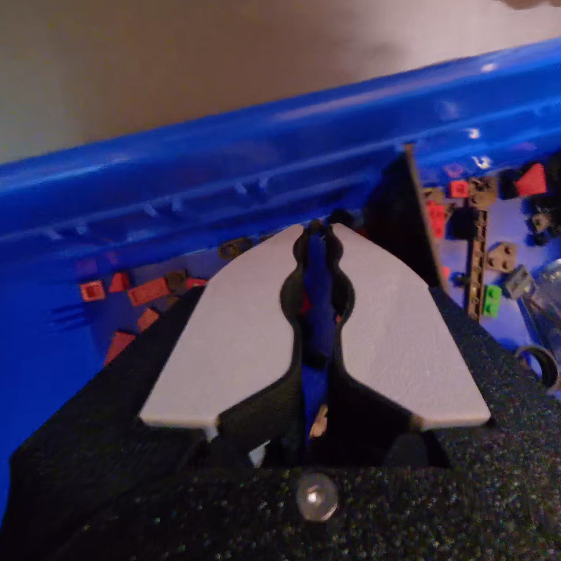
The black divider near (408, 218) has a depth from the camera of 10.4 cm.
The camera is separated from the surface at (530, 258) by 16.8 cm.
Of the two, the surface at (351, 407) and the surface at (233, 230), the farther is the surface at (233, 230).
